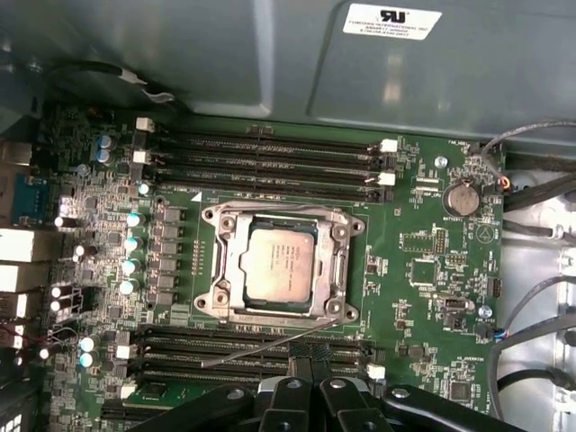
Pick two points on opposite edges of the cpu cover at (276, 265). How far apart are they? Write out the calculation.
Actual size: about 8.2 cm
Edge pixels: (215, 260), (347, 271)
Size in pixels = sqrt((347 - 215)^2 + (271 - 260)^2) = 132 px
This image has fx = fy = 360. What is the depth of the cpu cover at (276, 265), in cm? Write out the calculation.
Distance from the camera = focal length * actual size / size in pixels = 360 * 8.2 / 132 = 22.4 cm
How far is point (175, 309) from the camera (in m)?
0.222
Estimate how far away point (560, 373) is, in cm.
23.5
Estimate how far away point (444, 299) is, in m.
0.216
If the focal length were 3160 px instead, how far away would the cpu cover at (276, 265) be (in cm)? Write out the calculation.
Distance from the camera = focal length * actual size / size in pixels = 3160 * 8.2 / 132 = 196.3 cm
